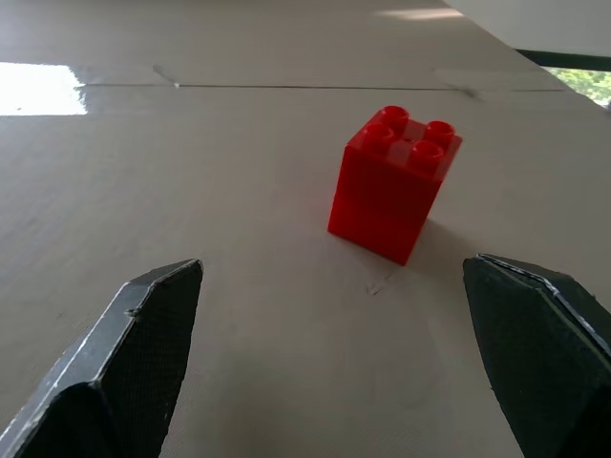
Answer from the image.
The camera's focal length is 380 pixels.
the red cube at (393, 183) real width (millimeters): 33
the red cube at (393, 183) camera distance (millimeters): 127
length (the red cube at (393, 183)) (millimeters): 52
